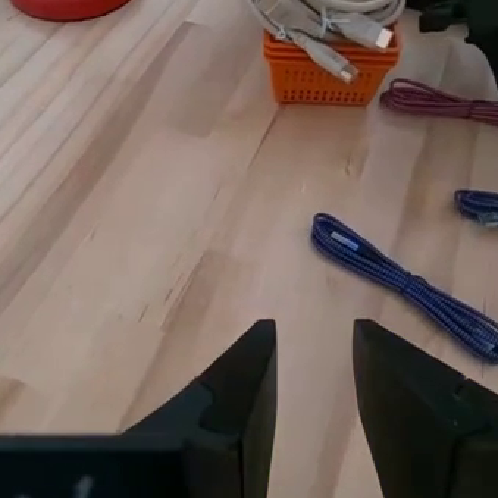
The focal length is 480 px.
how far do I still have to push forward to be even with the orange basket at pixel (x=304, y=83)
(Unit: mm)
353

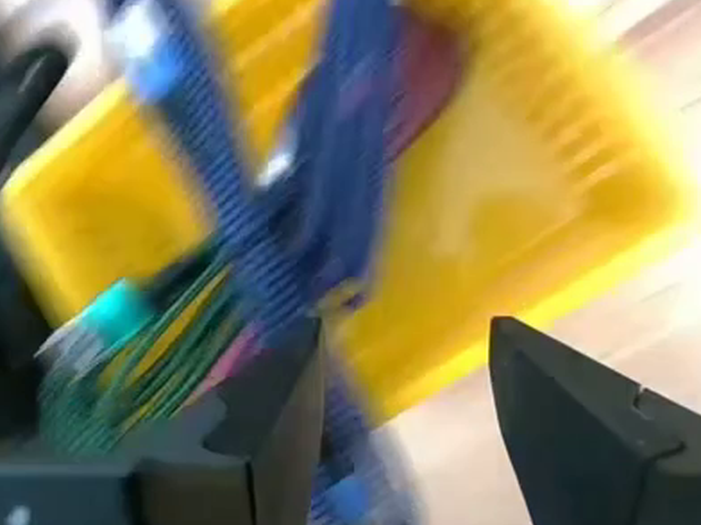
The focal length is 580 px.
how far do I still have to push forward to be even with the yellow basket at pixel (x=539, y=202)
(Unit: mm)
89

